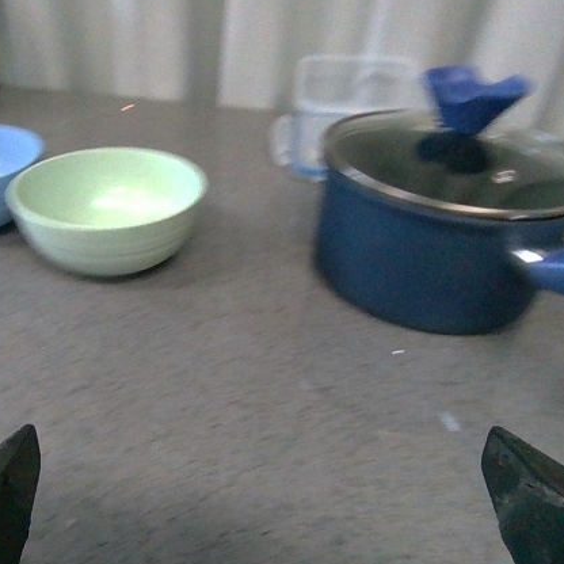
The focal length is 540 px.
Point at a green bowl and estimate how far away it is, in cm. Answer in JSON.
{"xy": [106, 212], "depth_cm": 44.0}
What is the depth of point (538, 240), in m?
0.30
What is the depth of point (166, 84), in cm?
73.1
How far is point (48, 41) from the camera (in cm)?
73.0
